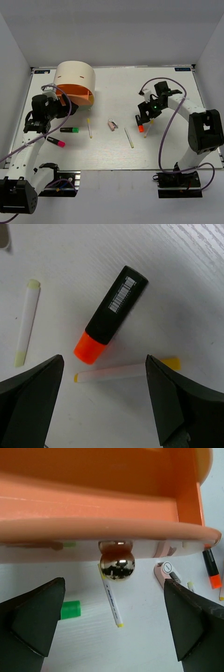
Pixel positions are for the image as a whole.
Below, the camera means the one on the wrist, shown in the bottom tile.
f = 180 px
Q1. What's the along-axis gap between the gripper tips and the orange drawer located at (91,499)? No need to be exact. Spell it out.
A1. five centimetres

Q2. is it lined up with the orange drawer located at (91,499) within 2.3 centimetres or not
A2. no

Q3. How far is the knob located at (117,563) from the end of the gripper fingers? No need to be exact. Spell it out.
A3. four centimetres

